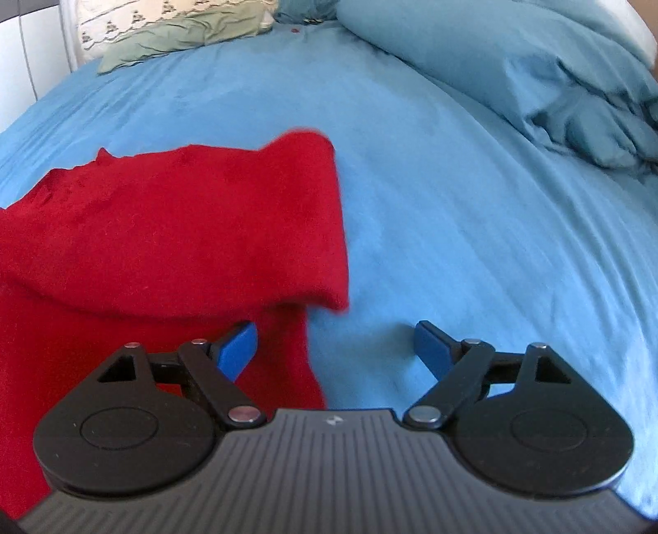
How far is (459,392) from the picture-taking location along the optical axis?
0.07 m

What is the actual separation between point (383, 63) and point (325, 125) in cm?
29.8

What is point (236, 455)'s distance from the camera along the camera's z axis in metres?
0.05

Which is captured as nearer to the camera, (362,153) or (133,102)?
(362,153)

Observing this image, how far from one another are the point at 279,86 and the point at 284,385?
14.94 inches

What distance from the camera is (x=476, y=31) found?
0.28 metres

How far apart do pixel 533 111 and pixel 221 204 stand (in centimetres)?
32.2

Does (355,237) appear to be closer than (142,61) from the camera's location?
Yes

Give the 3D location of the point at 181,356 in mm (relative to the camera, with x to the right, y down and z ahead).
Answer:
(-46, 28, 81)

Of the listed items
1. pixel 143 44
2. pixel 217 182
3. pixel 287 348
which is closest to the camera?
pixel 287 348

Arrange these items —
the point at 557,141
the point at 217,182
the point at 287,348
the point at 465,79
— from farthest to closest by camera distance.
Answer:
1. the point at 465,79
2. the point at 557,141
3. the point at 217,182
4. the point at 287,348

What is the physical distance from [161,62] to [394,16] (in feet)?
2.15

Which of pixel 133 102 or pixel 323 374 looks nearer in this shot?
pixel 323 374

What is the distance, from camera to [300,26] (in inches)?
33.84

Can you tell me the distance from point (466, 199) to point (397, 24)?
0.48m

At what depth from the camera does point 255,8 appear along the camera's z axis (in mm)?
737

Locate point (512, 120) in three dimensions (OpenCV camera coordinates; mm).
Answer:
(203, -162, 278)

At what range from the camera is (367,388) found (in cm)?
13.3

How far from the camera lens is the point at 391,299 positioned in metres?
0.16

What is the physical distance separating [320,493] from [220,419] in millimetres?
29

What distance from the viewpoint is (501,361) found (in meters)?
0.08

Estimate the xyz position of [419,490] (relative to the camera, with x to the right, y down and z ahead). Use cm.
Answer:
(1.4, 3.7, 3.9)

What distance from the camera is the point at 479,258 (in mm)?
172
